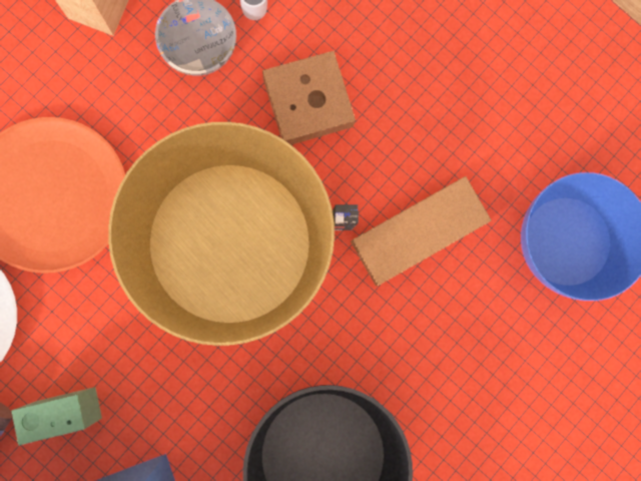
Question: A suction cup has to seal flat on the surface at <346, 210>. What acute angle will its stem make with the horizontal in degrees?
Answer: About 90°

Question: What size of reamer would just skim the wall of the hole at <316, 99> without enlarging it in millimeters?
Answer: About 21 mm

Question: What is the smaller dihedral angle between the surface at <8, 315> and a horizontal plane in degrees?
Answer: About 32°

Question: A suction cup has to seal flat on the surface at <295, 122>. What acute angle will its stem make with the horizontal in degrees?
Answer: About 90°

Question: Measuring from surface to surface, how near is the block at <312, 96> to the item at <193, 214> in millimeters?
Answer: About 29 mm

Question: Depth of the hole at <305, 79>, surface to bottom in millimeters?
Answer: About 8 mm

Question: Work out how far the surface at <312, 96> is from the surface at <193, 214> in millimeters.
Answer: About 194 mm

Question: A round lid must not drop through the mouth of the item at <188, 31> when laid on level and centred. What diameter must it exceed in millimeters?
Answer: About 85 mm

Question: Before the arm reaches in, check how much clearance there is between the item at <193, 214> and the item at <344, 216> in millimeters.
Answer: About 10 mm

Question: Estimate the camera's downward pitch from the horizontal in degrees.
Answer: About 84°

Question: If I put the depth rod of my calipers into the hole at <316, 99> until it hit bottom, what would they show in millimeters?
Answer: About 20 mm

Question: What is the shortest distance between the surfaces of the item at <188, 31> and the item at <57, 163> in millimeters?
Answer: About 111 mm

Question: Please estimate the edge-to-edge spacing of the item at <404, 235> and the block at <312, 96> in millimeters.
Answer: About 116 mm

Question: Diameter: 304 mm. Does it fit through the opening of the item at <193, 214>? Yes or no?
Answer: No

